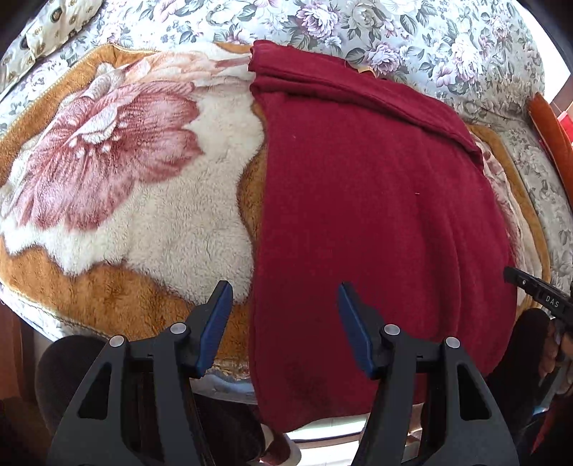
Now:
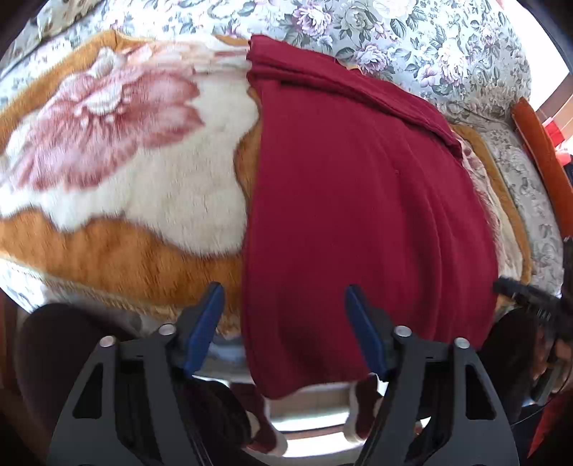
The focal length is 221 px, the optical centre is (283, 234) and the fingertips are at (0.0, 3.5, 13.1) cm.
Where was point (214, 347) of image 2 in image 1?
[226, 383]
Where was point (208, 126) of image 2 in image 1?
[209, 154]
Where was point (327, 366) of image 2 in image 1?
[336, 403]
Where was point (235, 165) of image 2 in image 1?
[239, 201]
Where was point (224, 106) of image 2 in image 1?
[225, 127]
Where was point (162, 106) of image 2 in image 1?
[159, 132]
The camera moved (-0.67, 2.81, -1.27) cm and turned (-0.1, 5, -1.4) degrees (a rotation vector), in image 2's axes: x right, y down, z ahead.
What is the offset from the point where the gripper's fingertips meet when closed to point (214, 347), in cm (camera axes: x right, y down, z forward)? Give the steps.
In image 1: (226, 383)
Lens distortion: too large to triangulate
Depth ≈ 14.9 cm
Right of the camera ≈ -5.4 cm
Down from the camera ≈ 8.8 cm
From the fingertips = (right, down, depth) - fingertips = (-5.4, 8.8, 14.9) - (0.0, 3.5, 13.1) = (-5.4, 5.3, 1.8) cm
Is that point where the fingertips would close? no
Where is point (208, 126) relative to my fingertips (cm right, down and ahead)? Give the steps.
In image 1: (209, 154)
Lens distortion: too large to triangulate
Depth ≈ 16.9 cm
Right of the camera ≈ -6.6 cm
Down from the camera ≈ -9.4 cm
From the fingertips = (right, down, depth) - fingertips = (-6.6, -9.4, 16.9) - (0.0, 3.5, 13.1) = (-6.6, -12.9, 3.8) cm
Is that point where the fingertips would close? no
